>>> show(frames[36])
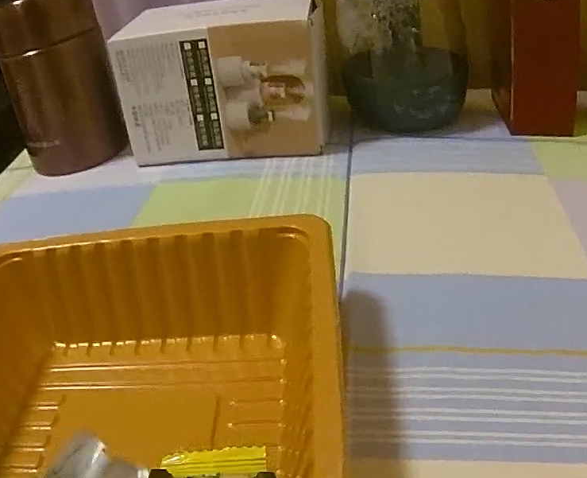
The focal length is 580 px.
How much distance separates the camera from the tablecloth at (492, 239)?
405 mm
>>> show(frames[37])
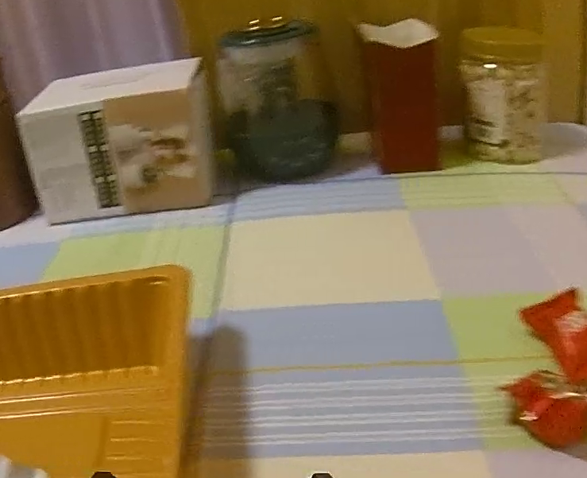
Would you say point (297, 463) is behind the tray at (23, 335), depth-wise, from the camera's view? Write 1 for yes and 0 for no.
0
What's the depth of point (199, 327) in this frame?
435 mm
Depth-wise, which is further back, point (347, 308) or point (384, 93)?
point (384, 93)
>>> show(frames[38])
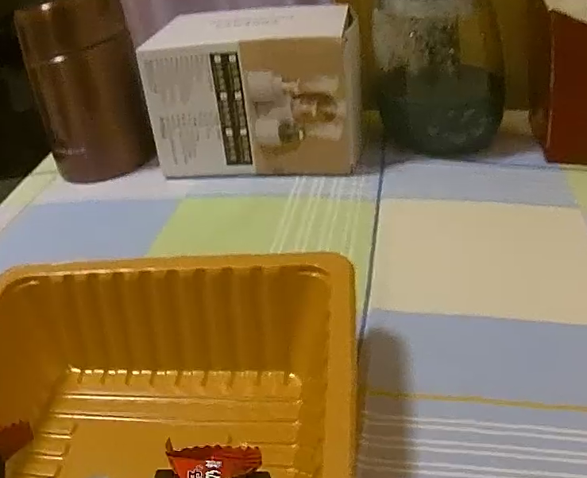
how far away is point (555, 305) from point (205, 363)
225 mm
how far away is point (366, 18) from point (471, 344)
389 mm
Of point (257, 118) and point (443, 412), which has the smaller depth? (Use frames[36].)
point (443, 412)
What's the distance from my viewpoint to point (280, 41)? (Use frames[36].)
496 mm
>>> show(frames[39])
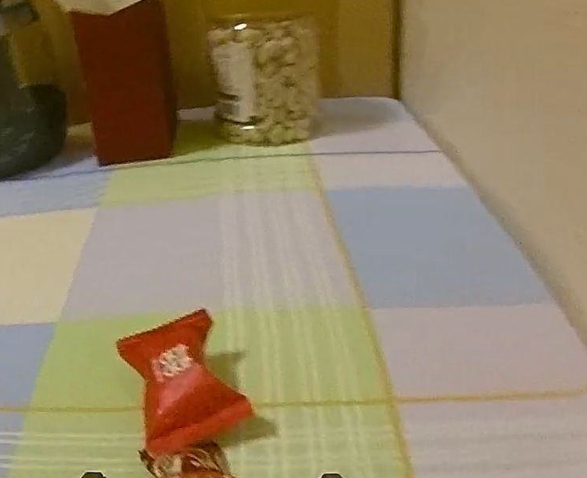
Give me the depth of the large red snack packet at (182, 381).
243 mm
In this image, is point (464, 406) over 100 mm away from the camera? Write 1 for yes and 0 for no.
1
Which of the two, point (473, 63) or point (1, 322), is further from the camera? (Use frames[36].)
point (473, 63)
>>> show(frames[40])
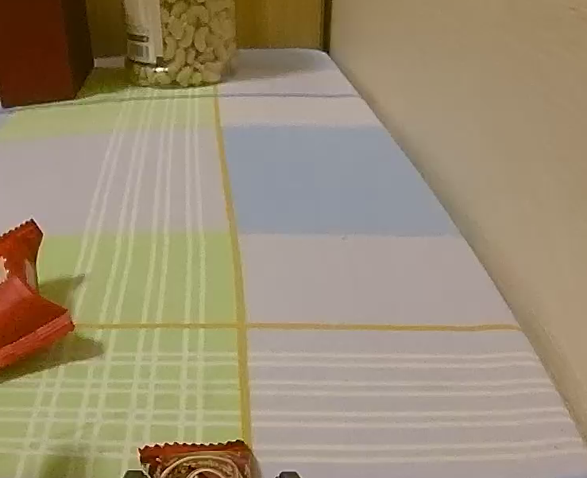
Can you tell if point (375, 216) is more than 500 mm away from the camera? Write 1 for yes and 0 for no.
0
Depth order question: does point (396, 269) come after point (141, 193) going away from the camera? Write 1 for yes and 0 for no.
0
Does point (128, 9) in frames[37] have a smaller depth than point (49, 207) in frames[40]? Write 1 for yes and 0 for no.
0
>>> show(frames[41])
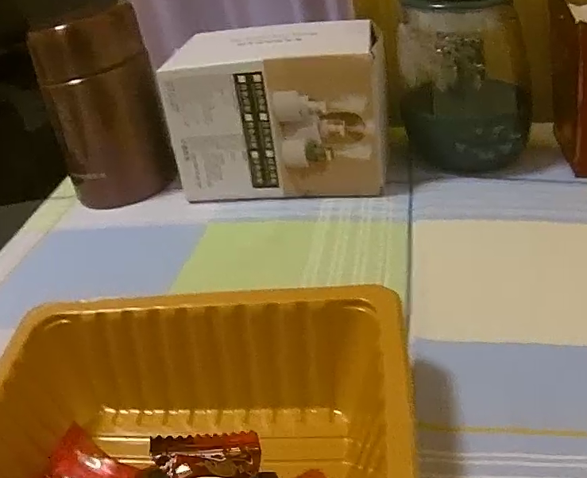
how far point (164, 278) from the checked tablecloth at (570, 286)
302 mm
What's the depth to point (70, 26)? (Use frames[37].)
1455 mm
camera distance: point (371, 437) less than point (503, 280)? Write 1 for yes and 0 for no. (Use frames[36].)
1
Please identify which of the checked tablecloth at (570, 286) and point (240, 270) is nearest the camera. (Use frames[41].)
the checked tablecloth at (570, 286)
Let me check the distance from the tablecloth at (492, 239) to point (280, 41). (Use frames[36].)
242 mm
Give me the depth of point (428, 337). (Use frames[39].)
300 mm
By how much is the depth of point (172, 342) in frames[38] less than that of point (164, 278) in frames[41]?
119 mm
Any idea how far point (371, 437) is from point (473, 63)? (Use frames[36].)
495 mm
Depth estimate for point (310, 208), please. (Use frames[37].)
580 mm
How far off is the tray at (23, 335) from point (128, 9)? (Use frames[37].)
1259 mm
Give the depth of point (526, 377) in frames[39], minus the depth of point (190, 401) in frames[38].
-49 mm
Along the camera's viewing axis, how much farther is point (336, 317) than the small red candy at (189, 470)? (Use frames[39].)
119 mm
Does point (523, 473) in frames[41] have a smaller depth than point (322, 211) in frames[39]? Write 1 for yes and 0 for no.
1
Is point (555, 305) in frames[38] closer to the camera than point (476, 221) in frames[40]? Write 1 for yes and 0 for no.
0
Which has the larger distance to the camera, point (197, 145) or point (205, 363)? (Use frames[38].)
point (197, 145)
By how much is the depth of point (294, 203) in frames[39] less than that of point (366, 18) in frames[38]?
163 mm
